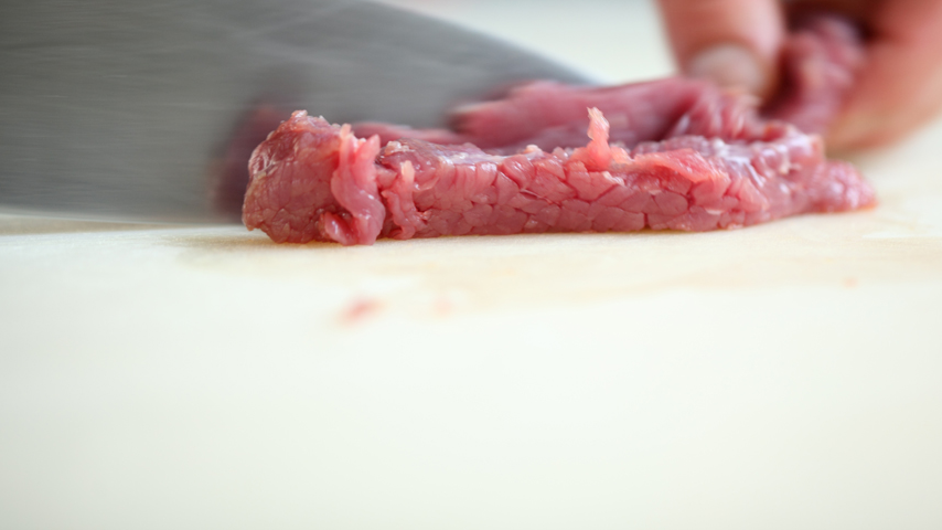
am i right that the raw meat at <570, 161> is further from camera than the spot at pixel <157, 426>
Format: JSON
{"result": true}
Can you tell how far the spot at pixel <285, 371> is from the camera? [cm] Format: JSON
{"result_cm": 16.8}
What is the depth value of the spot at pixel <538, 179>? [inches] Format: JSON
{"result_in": 8.4}
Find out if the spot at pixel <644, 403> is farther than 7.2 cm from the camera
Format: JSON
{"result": true}
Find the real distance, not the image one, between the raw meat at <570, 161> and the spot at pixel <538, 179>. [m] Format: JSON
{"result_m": 0.007}
